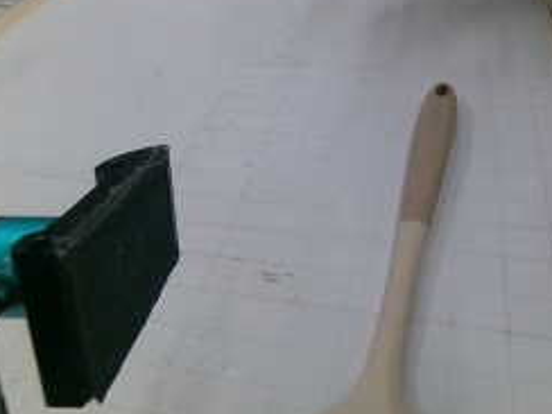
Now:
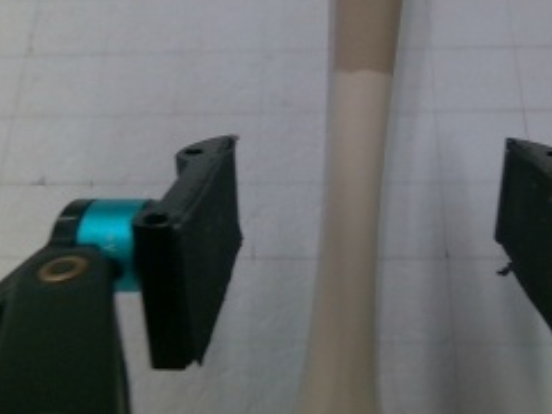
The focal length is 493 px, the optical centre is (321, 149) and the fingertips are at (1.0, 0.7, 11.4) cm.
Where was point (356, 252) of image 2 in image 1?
[400, 313]
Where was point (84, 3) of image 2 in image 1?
[273, 179]
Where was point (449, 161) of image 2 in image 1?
[458, 276]
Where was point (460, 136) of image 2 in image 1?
[466, 265]
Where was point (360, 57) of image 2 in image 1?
[413, 214]
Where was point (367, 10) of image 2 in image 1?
[419, 192]
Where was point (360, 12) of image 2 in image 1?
[415, 192]
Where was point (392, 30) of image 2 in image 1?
[432, 204]
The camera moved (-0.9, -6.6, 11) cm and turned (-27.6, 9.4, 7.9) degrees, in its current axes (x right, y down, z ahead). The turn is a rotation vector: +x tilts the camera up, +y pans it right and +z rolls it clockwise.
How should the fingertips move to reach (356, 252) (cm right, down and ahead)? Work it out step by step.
Same point in image 1: (400, 313)
Lens distortion: small
Without the rotation = (400, 313) rotated by (27.6, -9.4, -7.9) degrees = (320, 63)
Shift in y = 63 − 252 = -189 px
Pixels from centre = 63 − 149 = -86 px
Depth = (focal length × move down − pixels from centre × move ahead) ÷ shift = (493 × (-6.6) − (-86) × 11) ÷ (-189) = (-3253.8 − (-946)) ÷ (-189) = -2307.8 ÷ (-189) = 12.2 cm
Right of the camera = (x − centre x) × depth ÷ focal length = (356 − 321) × 12.2 ÷ 493 = 0.9 cm
Down from the camera = (y − centre y) × depth ÷ focal length = (252 − 149) × 12.2 ÷ 493 = 2.5 cm
From the fingertips = (right, down, depth) − fingertips = (0.9, 2.5, 12.2) − (1.0, 0.7, 11.4) = (-0.1, 1.8, 0.8) cm
If I closed now, would that point be between the fingertips? no
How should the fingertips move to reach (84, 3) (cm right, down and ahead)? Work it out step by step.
Same point in image 1: (273, 179)
Lens distortion: small
Without the rotation = (273, 179) rotated by (27.6, -9.4, -7.9) degrees = (167, -61)
Shift in x = 167 − 84 = 83 px
Pixels from centre = 167 − 321 = -154 px
Depth = (focal length × move right − pixels from centre × move ahead) ÷ shift = (493 × (-0.9) − (-154) × 11) ÷ 83 = (-443.7 − (-1694)) ÷ 83 = 1250.3 ÷ 83 = 15.1 cm
Right of the camera = (x − centre x) × depth ÷ focal length = (84 − 321) × 15.1 ÷ 493 = -7.3 cm
Down from the camera = (y − centre y) × depth ÷ focal length = (3 − 149) × 15.1 ÷ 493 = -4.5 cm
From the fingertips = (right, down, depth) − fingertips = (-7.3, -4.5, 15.1) − (1.0, 0.7, 11.4) = (-8.3, -5.2, 3.7) cm
If I closed now, would that point be between the fingertips? no
